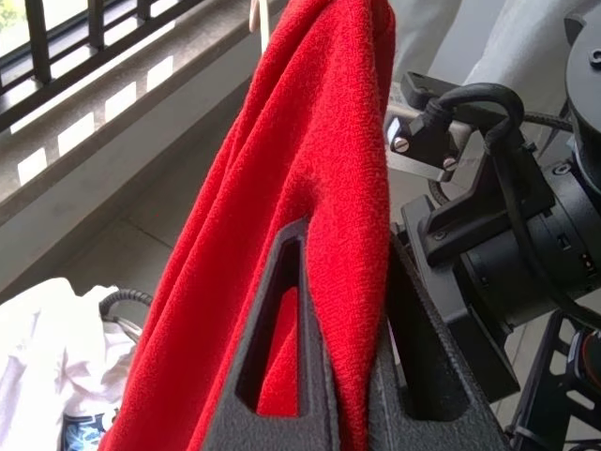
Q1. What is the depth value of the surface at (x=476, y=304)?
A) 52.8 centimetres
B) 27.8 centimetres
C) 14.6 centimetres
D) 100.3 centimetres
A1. B

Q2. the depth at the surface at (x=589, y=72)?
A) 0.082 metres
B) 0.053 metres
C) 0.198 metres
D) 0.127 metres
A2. C

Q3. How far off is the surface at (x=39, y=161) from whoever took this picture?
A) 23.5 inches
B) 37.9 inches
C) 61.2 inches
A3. B

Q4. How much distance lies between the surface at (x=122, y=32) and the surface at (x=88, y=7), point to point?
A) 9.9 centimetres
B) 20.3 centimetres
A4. A

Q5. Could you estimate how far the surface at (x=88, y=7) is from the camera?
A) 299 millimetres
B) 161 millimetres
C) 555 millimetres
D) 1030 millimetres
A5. D

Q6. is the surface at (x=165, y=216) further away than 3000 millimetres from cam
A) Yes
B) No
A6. B

